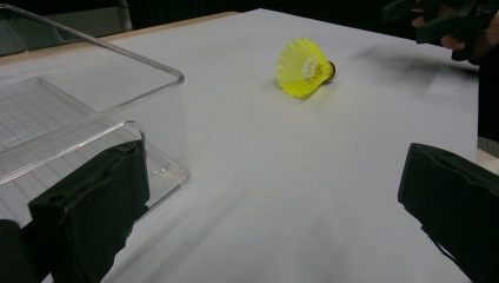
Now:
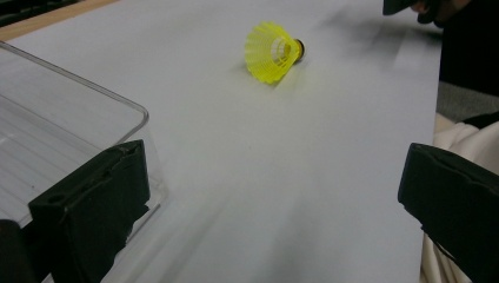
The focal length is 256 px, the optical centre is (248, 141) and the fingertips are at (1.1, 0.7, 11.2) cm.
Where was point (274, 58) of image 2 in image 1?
[305, 77]
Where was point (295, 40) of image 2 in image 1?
[327, 61]
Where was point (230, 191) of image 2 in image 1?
[252, 183]
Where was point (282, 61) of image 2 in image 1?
[312, 80]
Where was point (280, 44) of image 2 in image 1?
[312, 64]
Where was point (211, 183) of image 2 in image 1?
[234, 174]
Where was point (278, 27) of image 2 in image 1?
[311, 45]
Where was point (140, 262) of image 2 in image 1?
[152, 236]
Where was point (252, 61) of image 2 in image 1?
[283, 77]
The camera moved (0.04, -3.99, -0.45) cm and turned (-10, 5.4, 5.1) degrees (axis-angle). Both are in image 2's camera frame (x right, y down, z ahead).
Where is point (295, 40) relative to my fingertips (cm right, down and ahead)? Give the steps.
Match in image 1: (327, 61)
Lens distortion: small
Corrected for the turn = (327, 61) rotated by (10, -5.4, -5.1) degrees = (296, 5)
Shift in y = 5 - 40 = -35 px
Pixels from centre = 5 - 141 = -136 px
Depth = (focal length × move down - pixels from centre × move ahead) / shift = (256 × (-3.99) - (-136) × (-0.45)) / (-35) = (-1021.44 - 61.2) / (-35) = -1082.64 / (-35) = 30.9 cm
Right of the camera = (x - centre x) × depth / focal length = (295 - 248) × 30.9 / 256 = 5.7 cm
Down from the camera = (y - centre y) × depth / focal length = (40 - 141) × 30.9 / 256 = -12.2 cm
From the fingertips = (right, down, depth) - fingertips = (5.7, -12.2, 30.9) - (1.1, 0.7, 11.2) = (4.6, -12.9, 19.7) cm
Would closing now pinch that exact spot? no
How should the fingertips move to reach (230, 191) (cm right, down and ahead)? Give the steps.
Match in image 1: (252, 183)
Lens distortion: small
Corrected for the turn = (252, 183) rotated by (10, -5.4, -5.1) degrees = (230, 139)
Shift in y = 139 - 191 = -52 px
Pixels from centre = 139 - 141 = -2 px
Depth = (focal length × move down - pixels from centre × move ahead) / shift = (256 × (-3.99) - (-2) × (-0.45)) / (-52) = (-1021.44 - 0.9) / (-52) = -1022.34 / (-52) = 19.7 cm
Right of the camera = (x - centre x) × depth / focal length = (230 - 248) × 19.7 / 256 = -1.4 cm
Down from the camera = (y - centre y) × depth / focal length = (191 - 141) × 19.7 / 256 = 3.8 cm
From the fingertips = (right, down, depth) - fingertips = (-1.4, 3.8, 19.7) - (1.1, 0.7, 11.2) = (-2.5, 3.1, 8.5) cm
Would closing now pinch that exact spot? no
